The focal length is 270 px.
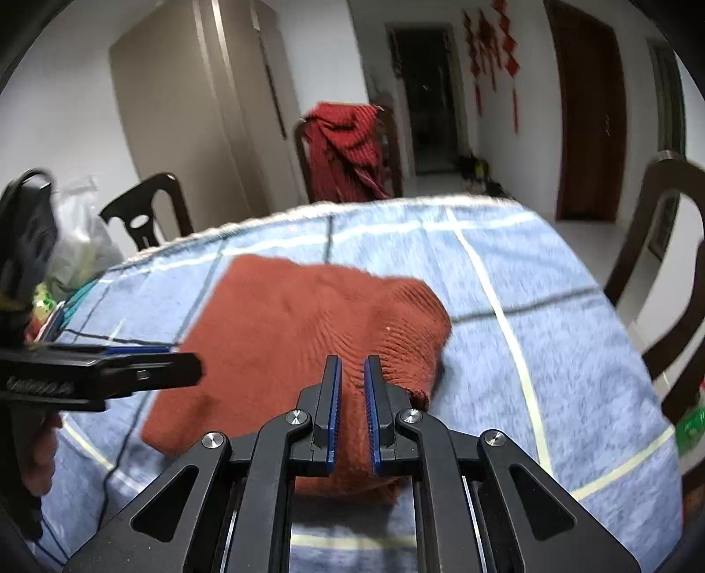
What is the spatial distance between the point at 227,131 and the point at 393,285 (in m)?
0.963

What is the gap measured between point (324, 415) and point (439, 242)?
0.257 metres

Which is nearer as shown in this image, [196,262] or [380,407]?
[380,407]

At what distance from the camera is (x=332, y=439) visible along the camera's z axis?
72mm

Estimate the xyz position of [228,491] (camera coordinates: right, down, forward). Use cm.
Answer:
(-3.4, 5.4, 5.5)

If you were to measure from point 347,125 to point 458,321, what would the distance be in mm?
906

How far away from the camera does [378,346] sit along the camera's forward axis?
138 mm

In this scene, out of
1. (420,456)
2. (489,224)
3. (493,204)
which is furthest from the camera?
(493,204)

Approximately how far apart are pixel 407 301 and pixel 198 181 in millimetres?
1082

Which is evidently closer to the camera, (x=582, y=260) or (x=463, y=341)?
(x=463, y=341)

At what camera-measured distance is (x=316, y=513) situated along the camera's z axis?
0.372 ft

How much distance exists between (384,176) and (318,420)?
1.039 m

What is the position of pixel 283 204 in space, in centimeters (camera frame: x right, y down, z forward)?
(-29.6, -40.4, 112.9)

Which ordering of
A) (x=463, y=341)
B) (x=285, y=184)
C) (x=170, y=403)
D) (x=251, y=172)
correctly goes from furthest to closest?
1. (x=285, y=184)
2. (x=251, y=172)
3. (x=463, y=341)
4. (x=170, y=403)

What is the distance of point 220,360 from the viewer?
155mm

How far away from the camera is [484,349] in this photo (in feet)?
0.594

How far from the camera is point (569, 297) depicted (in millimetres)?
185

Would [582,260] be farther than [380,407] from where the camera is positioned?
Yes

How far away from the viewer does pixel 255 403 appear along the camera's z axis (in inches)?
5.26

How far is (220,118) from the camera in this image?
0.741 m

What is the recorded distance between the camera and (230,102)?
2.307 ft

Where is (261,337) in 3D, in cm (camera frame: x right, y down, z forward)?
(-5.8, 2.7, 16.8)

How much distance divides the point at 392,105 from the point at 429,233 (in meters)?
2.984
